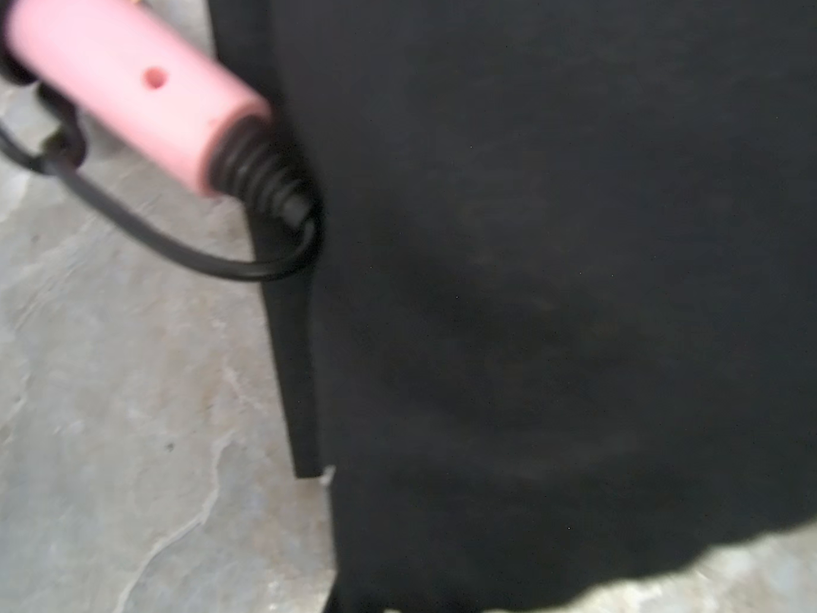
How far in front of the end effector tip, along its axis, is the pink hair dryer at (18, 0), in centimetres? 6.0 cm in the pointing direction.
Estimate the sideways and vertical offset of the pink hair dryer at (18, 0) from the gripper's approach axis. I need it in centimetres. Go 9.8 cm left and 10.3 cm up.
